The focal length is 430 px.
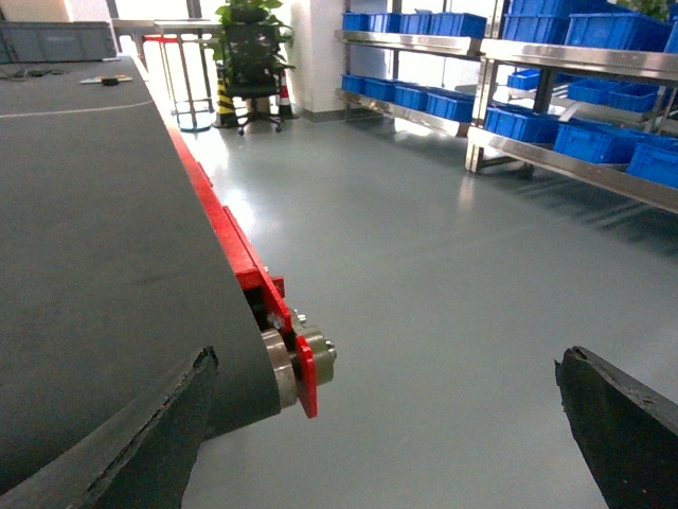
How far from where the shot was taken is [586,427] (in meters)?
0.09

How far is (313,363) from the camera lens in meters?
0.41

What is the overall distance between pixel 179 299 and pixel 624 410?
1.568 feet

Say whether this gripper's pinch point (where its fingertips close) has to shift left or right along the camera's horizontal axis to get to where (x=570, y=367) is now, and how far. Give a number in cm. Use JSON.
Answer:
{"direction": "right", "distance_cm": 4.1}

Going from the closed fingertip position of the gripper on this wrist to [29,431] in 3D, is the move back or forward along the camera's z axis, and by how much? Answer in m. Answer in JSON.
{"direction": "forward", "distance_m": 0.248}

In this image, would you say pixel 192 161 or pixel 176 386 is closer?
pixel 176 386

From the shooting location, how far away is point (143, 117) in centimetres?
128.0

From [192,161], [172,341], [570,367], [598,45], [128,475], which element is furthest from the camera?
[598,45]

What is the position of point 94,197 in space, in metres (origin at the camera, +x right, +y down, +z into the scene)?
(-0.449, -0.119, 0.755)

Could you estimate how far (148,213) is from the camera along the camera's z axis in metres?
0.70

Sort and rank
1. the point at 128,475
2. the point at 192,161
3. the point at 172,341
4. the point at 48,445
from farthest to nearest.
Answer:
1. the point at 192,161
2. the point at 172,341
3. the point at 48,445
4. the point at 128,475

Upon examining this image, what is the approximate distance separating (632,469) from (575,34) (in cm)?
283.0

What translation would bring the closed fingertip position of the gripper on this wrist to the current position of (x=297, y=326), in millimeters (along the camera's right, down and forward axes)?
(-65, 47, 379)

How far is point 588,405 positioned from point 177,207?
72.6 cm

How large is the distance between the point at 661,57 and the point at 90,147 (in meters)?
2.33

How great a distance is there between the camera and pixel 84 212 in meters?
0.70

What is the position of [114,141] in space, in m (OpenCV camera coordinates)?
(-0.580, -0.308, 1.060)

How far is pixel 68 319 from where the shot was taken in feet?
1.49

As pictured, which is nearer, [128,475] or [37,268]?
[128,475]

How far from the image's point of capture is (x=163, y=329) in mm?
445

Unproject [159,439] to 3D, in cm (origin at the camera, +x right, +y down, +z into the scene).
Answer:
(-3.3, 3.1, 7.4)

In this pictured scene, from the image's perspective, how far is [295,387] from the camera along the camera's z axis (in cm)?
42.8

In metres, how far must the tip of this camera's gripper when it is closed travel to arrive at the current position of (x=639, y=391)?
0.08

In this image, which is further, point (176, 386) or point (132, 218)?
point (132, 218)

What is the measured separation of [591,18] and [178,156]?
2329 millimetres

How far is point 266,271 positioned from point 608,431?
1.599 feet

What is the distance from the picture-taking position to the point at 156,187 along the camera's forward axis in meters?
0.80
